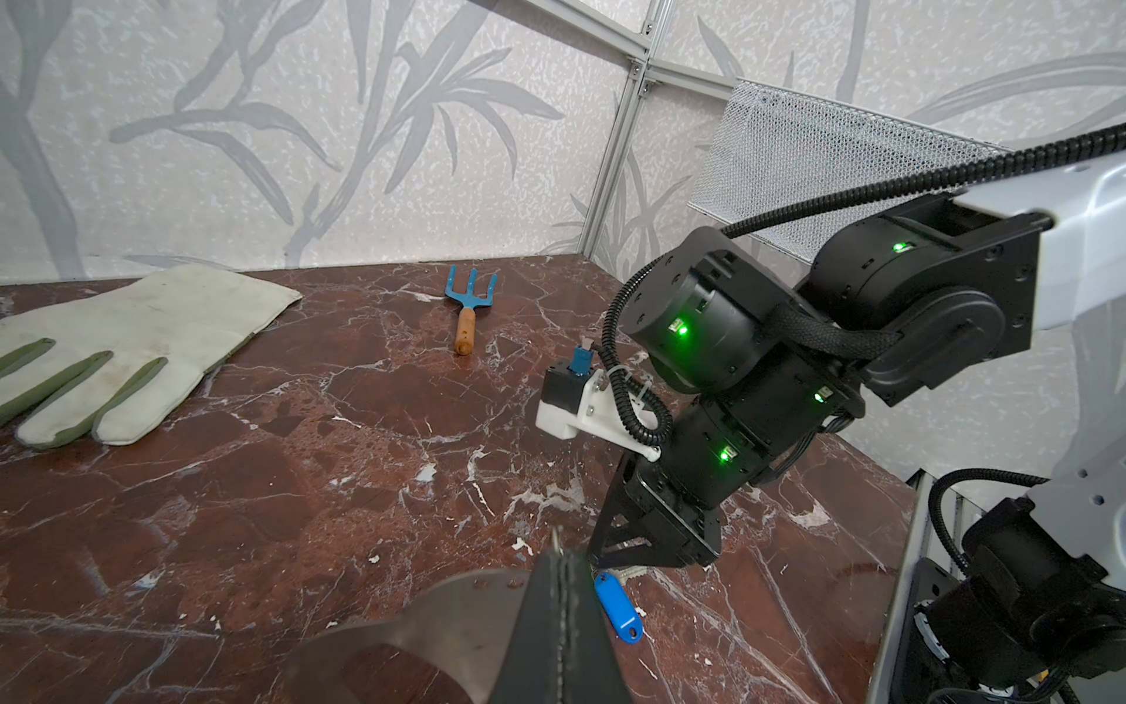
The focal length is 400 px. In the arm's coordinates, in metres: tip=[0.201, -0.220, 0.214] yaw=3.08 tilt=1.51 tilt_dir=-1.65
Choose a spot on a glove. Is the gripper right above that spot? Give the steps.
Glove: at (111, 355)
Where the gripper would land: below the picture
Gap right in the picture ≈ -0.334 m
Gap up in the picture ≈ 0.225 m
Picture right, in the arm's axes = (cos(yaw), sin(yaw)) = (cos(3.08), sin(3.08)) = (-0.998, 0.062)
Picture up, in the arm's axes = (-sin(yaw), cos(yaw)) = (-0.062, -0.998)
Move = gap right · picture right + gap up · picture up = -0.334 · (-0.998, 0.062) + 0.225 · (-0.062, -0.998) = (0.319, -0.245) m
New position = tip + move = (0.201, -0.220) + (0.319, -0.245) = (0.520, -0.465) m
Length of the move = √(0.319² + (-0.245)²) = 0.402 m
Lined up (within 0.02 m)? 0.402 ≥ 0.02, so no
